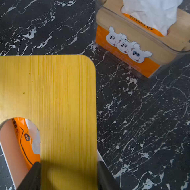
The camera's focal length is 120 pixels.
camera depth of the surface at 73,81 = 4.0 inches
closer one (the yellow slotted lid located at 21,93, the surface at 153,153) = the yellow slotted lid located at 21,93
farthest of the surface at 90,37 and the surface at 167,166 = the surface at 90,37
